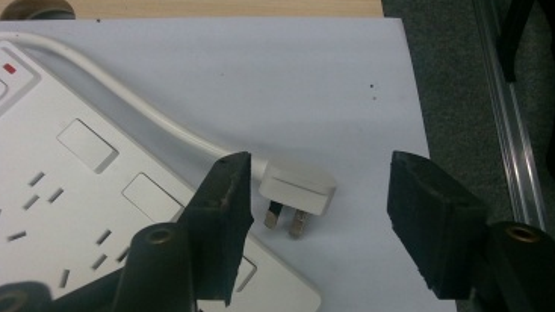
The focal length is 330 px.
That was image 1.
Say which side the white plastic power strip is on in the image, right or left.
left
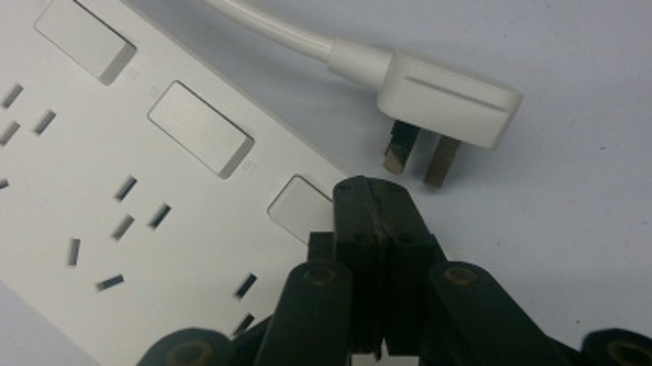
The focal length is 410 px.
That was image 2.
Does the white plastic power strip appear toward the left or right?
left
